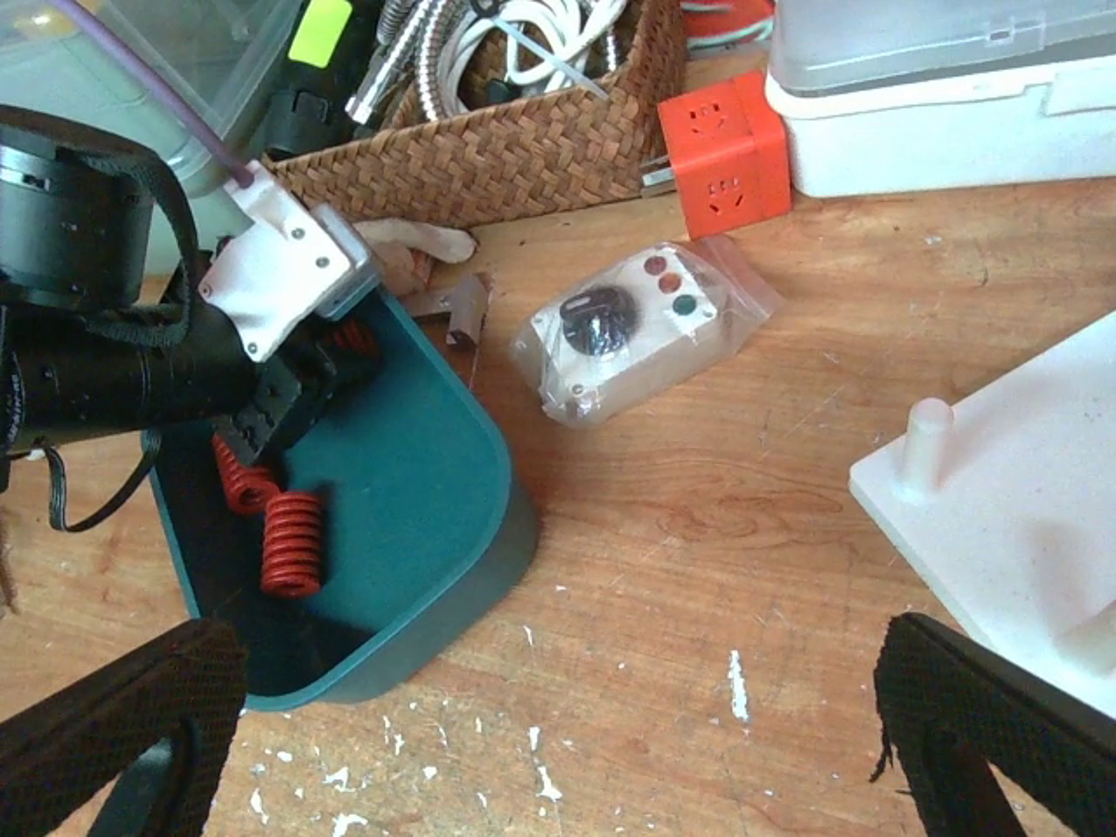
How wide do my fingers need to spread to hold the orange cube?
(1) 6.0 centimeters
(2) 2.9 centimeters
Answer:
(1)
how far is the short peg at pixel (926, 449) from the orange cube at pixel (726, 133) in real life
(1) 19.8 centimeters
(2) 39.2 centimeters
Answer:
(1)
